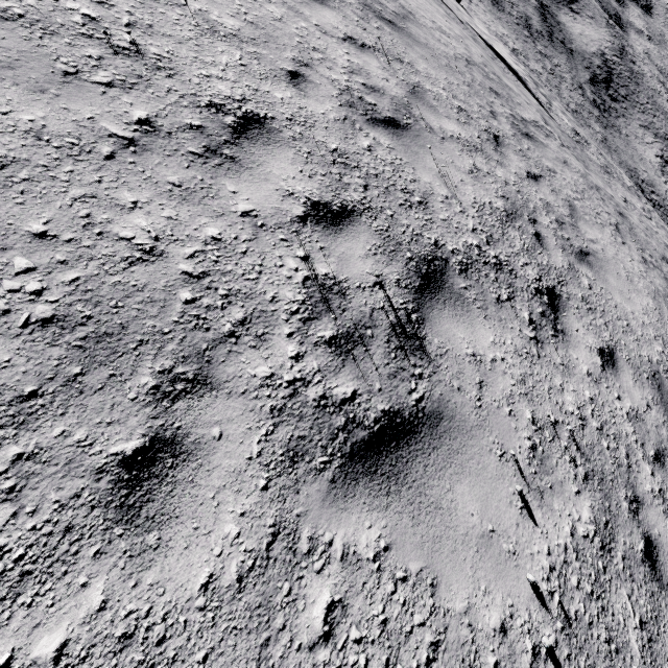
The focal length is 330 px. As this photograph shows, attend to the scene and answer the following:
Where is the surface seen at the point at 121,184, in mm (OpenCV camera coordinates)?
(-1328, -936, 2088)

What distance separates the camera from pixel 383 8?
6.86 m

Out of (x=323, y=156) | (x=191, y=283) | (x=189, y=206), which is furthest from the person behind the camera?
(x=323, y=156)

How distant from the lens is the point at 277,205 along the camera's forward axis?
8.77 ft

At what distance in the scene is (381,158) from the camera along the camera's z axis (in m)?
3.82

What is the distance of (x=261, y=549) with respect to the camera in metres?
1.59

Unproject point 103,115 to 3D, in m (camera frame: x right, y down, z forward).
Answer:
(-1.54, -1.47, 2.24)

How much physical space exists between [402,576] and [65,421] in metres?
1.86

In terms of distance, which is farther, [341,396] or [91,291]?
[341,396]

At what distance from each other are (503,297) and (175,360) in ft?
11.3

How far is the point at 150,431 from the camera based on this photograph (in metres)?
1.60

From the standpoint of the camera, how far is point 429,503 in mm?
2129

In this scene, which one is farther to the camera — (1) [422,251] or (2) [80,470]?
(1) [422,251]

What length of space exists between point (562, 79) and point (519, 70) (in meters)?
31.7

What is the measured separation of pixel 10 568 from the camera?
1.20 metres

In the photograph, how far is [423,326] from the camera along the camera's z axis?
114 inches

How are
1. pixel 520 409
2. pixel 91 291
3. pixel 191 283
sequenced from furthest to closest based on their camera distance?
pixel 520 409 > pixel 191 283 > pixel 91 291

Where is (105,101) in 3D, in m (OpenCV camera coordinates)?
(-1.57, -1.60, 2.29)

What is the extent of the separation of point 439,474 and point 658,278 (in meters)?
9.29

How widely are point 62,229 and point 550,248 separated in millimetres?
5965

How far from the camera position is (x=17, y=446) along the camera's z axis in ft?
4.45

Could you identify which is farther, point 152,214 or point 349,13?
point 349,13

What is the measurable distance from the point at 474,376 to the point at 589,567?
1608 millimetres
